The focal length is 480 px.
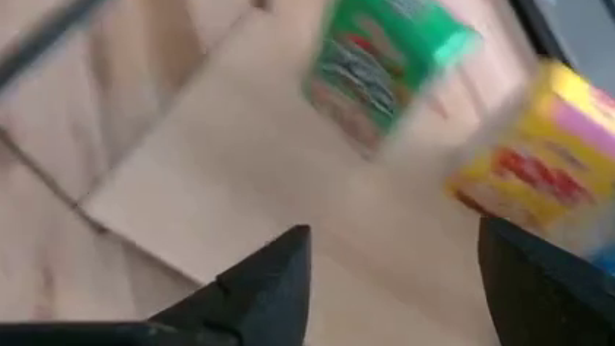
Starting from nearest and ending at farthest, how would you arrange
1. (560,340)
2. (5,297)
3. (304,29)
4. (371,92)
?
(560,340), (371,92), (5,297), (304,29)

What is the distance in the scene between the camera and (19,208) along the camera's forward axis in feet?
1.125

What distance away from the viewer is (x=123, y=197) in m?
0.310

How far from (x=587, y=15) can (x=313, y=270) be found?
191.4 centimetres

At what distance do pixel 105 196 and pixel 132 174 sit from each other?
0.020m

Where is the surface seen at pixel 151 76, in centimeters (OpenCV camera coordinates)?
(-12.4, -7.8, 39.2)

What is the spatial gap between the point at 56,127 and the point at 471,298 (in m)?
0.323

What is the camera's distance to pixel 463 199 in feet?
1.102

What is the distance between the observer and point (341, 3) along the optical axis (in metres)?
0.258

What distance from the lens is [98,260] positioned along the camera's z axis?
1.108ft

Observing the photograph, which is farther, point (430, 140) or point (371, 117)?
point (430, 140)

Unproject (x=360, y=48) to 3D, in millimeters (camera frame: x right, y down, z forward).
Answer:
(31, -72, 269)

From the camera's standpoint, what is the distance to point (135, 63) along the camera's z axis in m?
0.394

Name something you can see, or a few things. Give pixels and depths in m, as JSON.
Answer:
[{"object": "green box", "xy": [380, 48], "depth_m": 0.254}]

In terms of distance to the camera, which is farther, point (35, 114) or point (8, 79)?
point (35, 114)

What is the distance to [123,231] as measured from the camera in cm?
30.2

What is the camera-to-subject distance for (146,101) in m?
0.384

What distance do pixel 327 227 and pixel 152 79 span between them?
19.1 centimetres
